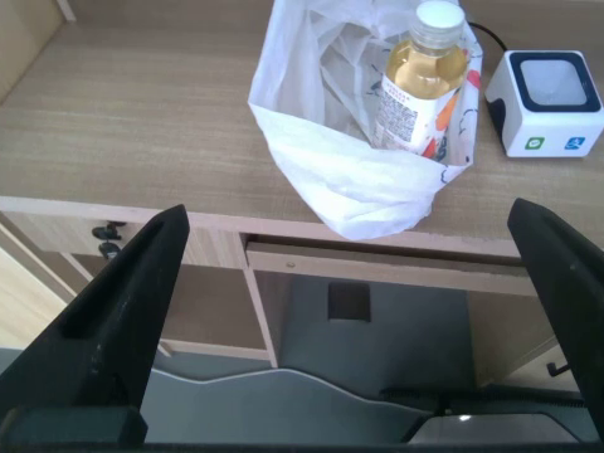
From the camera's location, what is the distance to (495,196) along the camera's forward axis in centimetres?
44.8

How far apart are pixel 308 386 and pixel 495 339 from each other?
451 mm

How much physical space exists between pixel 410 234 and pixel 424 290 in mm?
797

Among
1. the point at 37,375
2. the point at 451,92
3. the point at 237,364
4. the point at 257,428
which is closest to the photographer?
the point at 37,375

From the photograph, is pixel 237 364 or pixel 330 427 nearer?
pixel 330 427

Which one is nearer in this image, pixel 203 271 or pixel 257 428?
pixel 257 428

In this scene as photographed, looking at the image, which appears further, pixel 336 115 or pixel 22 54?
pixel 22 54

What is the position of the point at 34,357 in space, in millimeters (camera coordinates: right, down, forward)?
(-50, 24, 77)

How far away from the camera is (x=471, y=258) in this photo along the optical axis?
0.518 m

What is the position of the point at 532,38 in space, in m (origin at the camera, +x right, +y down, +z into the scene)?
(0.350, -0.284, 0.622)

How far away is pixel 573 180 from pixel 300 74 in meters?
0.330

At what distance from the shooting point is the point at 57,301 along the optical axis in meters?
0.709

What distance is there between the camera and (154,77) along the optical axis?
55.4 centimetres

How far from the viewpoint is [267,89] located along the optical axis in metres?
0.397

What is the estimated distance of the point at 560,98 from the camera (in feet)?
1.469

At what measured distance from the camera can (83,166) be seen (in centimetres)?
46.4

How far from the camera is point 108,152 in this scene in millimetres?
475

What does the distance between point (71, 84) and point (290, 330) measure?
768 mm

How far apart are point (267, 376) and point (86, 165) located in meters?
0.732

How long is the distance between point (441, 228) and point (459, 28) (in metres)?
0.189

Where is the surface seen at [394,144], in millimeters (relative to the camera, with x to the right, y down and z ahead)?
(90, -79, 402)

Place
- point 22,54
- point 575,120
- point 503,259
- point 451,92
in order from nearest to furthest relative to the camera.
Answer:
point 451,92, point 575,120, point 503,259, point 22,54

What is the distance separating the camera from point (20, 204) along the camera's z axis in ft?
1.468
